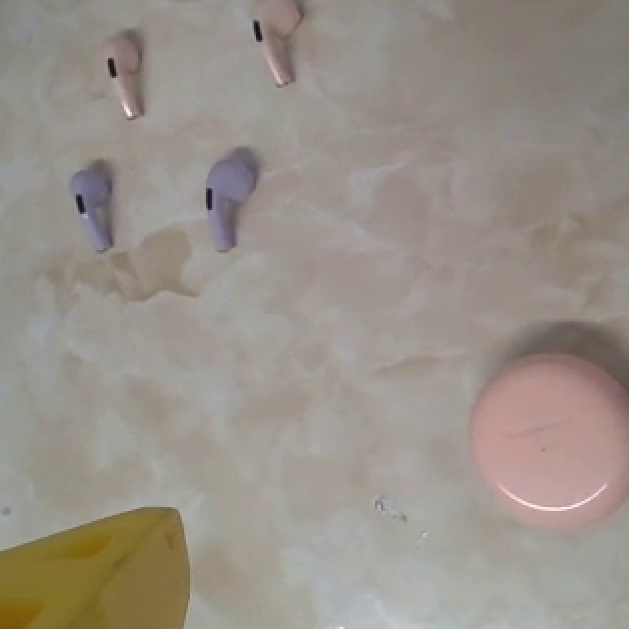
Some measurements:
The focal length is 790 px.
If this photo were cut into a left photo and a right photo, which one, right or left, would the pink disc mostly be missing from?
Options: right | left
left
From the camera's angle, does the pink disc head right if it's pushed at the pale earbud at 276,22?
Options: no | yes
no
